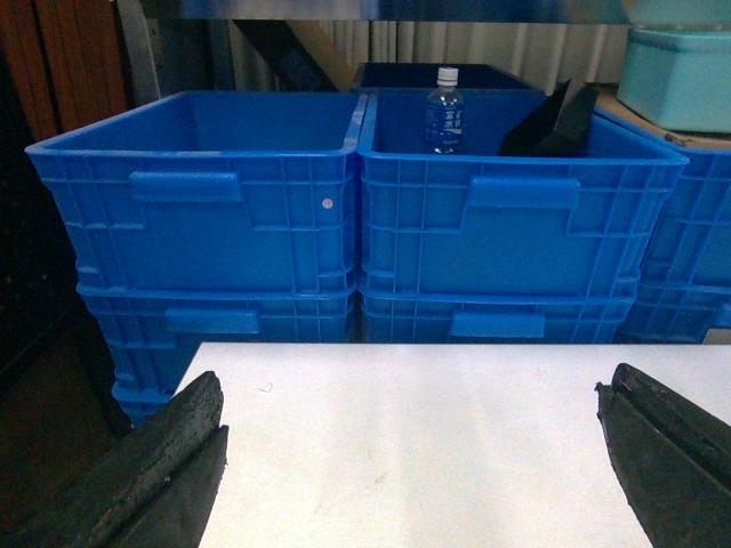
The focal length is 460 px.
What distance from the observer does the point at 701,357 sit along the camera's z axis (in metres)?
0.501

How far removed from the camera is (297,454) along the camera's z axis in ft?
1.268

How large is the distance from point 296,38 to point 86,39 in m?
0.559

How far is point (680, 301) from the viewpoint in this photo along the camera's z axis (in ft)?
1.783

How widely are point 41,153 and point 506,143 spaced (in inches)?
25.82

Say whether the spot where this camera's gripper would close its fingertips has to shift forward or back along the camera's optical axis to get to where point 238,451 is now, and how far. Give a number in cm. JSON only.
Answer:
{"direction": "forward", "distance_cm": 29.0}

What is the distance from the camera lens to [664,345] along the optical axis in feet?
1.711

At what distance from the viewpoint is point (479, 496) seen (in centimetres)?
35.4

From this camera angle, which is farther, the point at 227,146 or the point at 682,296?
the point at 227,146

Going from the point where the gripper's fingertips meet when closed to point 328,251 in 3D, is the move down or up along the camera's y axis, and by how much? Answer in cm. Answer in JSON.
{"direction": "up", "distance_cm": 5.6}

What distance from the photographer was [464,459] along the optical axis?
0.385 m

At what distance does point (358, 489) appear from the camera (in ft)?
1.177

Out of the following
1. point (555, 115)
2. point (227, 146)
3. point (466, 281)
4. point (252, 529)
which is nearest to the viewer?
point (252, 529)

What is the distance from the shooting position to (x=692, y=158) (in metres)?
0.464

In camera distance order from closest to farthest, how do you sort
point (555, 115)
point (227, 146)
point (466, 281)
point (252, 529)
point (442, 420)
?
point (252, 529) → point (442, 420) → point (466, 281) → point (555, 115) → point (227, 146)

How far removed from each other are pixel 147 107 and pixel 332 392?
1.566 feet

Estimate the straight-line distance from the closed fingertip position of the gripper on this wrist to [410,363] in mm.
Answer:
395

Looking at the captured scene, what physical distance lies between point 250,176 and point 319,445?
0.251m

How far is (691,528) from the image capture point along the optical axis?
7.4 centimetres

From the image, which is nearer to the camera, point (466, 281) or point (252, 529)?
point (252, 529)

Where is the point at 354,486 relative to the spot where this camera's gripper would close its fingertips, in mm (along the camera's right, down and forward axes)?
(-25, 136, 260)

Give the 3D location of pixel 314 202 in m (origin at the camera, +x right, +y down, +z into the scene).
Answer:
(-0.058, -0.079, 0.447)

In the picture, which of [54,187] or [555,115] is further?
[555,115]

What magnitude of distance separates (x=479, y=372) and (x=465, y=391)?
0.108 feet

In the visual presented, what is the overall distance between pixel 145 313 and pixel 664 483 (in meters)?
0.526

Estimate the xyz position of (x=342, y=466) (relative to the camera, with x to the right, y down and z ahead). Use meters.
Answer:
(-0.027, 0.150, 0.377)

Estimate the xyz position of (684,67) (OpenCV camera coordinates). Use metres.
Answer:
(0.345, -0.241, 0.511)
